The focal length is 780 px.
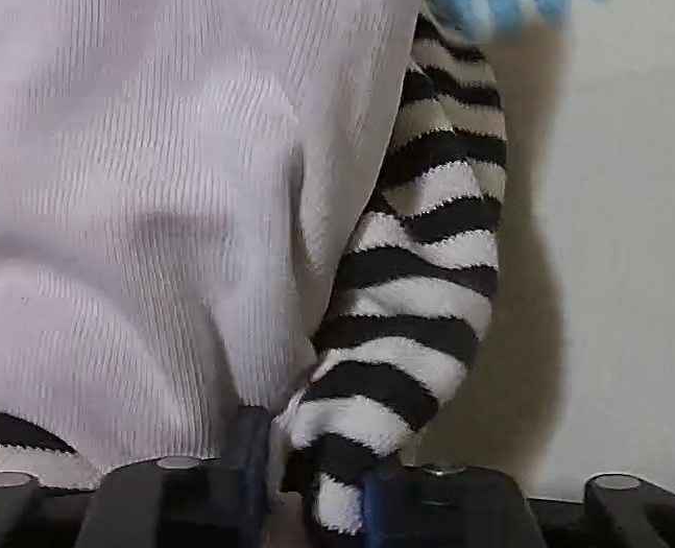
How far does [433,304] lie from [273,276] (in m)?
0.03

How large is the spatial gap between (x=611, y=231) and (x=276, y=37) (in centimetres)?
9.6

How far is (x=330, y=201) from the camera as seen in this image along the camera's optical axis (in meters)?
0.14

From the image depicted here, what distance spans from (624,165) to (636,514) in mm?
129

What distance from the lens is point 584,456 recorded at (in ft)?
0.57

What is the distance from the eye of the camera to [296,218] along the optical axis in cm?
14.5

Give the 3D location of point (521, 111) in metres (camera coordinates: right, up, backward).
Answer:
(0.051, 0.044, -0.207)

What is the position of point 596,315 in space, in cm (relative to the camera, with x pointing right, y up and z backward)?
(6.3, -1.0, -18.3)

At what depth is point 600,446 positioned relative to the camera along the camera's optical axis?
0.17m

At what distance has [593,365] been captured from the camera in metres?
0.18

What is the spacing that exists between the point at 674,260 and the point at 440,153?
0.223 ft

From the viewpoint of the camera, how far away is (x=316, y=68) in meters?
0.15

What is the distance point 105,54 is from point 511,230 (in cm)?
10.9

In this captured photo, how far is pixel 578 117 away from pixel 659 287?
5.2 cm

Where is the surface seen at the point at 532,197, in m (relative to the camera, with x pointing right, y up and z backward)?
(0.051, 0.020, -0.199)

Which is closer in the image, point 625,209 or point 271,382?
point 271,382

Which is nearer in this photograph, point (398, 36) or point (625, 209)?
point (398, 36)

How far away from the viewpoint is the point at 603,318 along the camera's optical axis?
181 mm

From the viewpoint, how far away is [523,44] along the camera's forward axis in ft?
0.70

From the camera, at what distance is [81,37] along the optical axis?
0.514ft
